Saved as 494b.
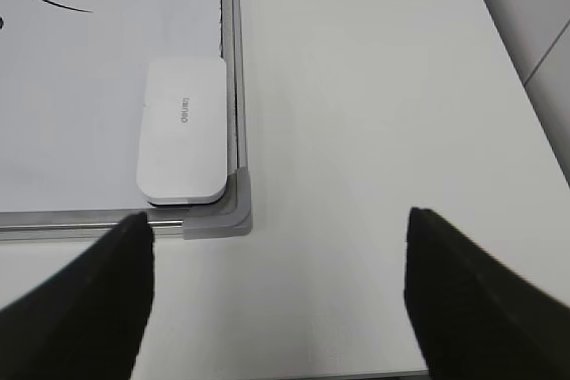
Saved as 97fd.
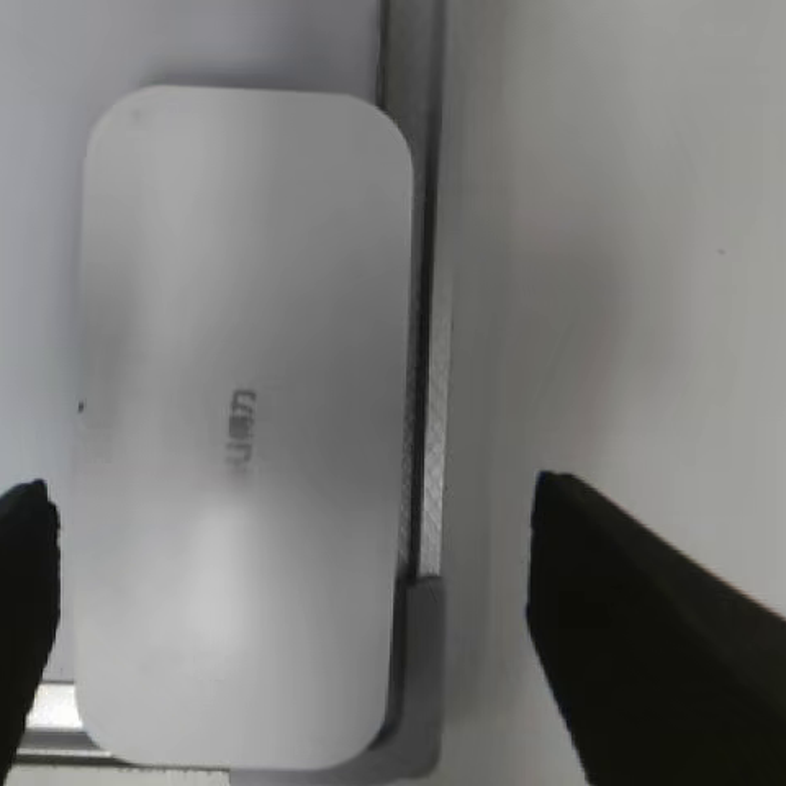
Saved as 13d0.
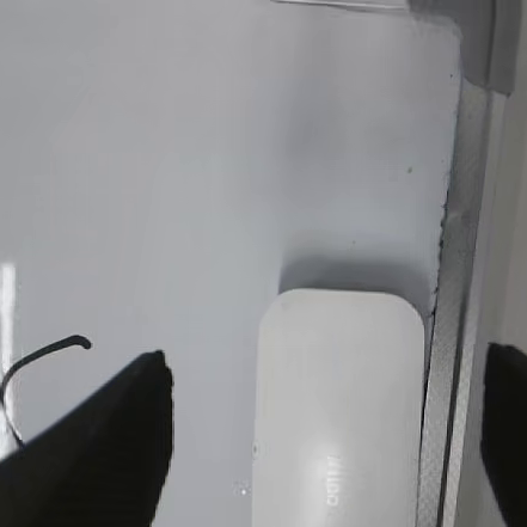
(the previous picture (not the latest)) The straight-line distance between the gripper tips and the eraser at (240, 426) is 3.5cm.
